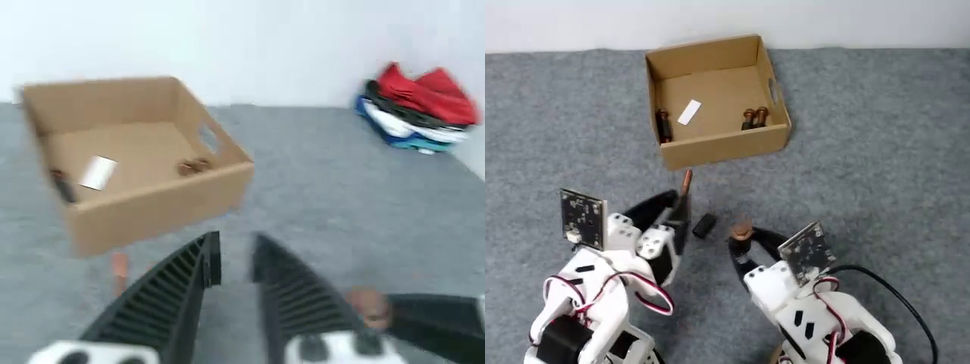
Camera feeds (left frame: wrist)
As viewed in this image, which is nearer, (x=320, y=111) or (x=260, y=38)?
(x=260, y=38)

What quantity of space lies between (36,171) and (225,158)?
0.683 feet

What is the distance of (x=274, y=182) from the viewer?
1.526 feet

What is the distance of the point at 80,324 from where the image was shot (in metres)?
0.272

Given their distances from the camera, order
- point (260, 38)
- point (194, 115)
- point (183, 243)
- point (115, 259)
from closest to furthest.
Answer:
1. point (115, 259)
2. point (183, 243)
3. point (194, 115)
4. point (260, 38)

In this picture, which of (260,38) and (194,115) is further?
(260,38)

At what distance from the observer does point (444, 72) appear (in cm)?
67.5

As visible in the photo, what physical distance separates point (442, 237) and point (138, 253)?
0.409 m

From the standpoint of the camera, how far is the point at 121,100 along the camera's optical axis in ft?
1.440

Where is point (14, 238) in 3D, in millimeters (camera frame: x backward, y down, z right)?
(-309, 50, -205)

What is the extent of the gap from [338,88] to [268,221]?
1.249 feet

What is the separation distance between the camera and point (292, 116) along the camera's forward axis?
0.618 meters

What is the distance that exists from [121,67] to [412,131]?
499 millimetres

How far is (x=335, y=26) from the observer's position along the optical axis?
56.8 cm

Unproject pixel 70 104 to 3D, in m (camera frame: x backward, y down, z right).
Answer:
(-0.405, -0.091, -0.201)

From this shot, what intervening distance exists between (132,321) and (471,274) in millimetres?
486

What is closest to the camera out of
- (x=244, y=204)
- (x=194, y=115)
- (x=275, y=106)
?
(x=244, y=204)

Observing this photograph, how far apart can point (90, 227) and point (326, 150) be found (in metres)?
0.394

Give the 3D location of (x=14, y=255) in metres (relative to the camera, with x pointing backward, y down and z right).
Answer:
(-0.297, 0.064, -0.197)

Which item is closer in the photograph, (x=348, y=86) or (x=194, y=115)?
(x=194, y=115)

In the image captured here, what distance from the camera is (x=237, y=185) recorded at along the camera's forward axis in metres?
0.374

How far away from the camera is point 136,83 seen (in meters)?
0.435

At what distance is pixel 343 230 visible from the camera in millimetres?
434
